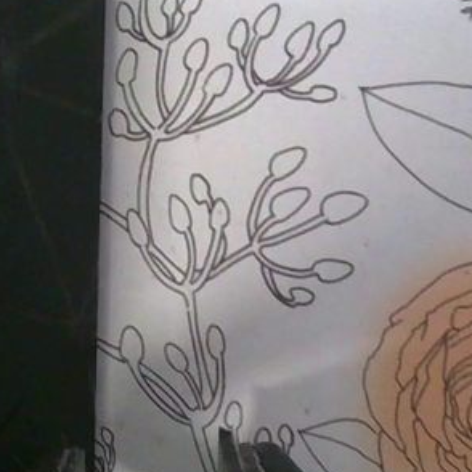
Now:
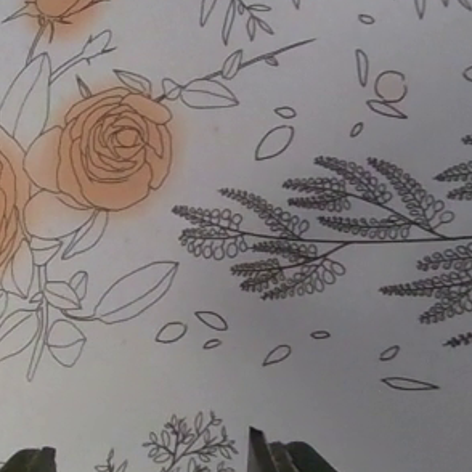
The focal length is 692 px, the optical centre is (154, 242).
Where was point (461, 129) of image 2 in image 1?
out of view
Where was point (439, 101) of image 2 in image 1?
out of view
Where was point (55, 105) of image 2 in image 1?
out of view
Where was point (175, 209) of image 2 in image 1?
out of view
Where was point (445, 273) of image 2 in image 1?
out of view
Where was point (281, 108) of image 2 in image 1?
out of view
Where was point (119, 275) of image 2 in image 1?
out of view
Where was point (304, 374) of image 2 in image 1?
out of view
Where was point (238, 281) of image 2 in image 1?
out of view
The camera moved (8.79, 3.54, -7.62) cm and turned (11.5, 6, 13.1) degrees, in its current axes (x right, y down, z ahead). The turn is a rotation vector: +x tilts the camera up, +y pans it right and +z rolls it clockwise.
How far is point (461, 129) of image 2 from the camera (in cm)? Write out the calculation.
Match in image 1: out of view, so can't triangulate
Estimated depth ≈ 12.2 cm
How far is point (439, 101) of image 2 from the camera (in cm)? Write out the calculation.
Match in image 1: out of view, so can't triangulate
Estimated depth ≈ 12.4 cm
